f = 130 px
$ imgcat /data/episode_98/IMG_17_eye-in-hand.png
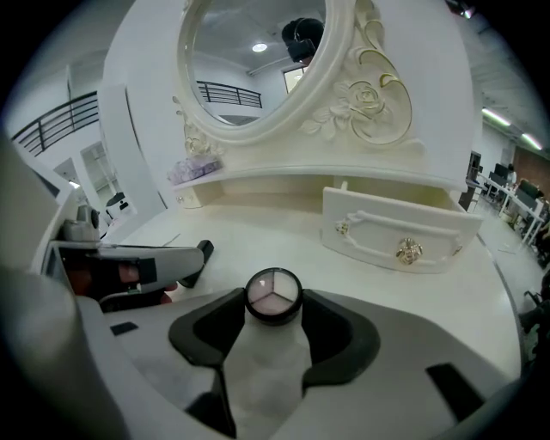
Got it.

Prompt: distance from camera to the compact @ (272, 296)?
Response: Approximately 97 millimetres.

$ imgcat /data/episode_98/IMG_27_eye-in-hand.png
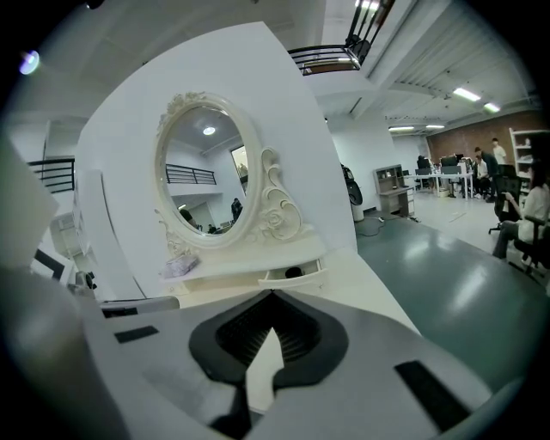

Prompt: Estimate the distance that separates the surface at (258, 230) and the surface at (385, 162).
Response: Roughly 3880 millimetres.

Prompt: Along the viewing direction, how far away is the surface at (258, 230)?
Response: I'd say 458 millimetres.

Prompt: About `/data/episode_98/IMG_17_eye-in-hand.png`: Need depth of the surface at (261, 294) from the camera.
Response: Close to 99 millimetres.

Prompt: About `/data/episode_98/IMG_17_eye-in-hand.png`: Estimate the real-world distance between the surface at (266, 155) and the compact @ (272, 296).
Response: Estimated: 308 millimetres.

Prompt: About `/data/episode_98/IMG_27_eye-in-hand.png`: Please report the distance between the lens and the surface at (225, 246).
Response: Looks like 481 millimetres.

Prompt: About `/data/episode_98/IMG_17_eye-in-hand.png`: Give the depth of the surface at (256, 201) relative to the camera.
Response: Approximately 324 millimetres.

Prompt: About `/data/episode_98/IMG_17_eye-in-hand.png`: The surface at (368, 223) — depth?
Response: It's roughly 101 millimetres from the lens.

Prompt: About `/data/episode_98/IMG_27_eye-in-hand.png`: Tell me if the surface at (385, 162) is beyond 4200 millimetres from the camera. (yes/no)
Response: no

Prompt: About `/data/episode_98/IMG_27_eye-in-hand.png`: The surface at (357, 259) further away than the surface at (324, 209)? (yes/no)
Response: no

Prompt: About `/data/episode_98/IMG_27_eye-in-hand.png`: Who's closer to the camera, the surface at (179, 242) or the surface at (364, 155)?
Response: The surface at (179, 242).

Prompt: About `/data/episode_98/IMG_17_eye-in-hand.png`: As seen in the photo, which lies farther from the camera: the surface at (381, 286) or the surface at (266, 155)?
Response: The surface at (266, 155) is deeper.

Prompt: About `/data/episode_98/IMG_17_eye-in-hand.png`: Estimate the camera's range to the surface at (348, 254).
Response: Estimated at 135 millimetres.

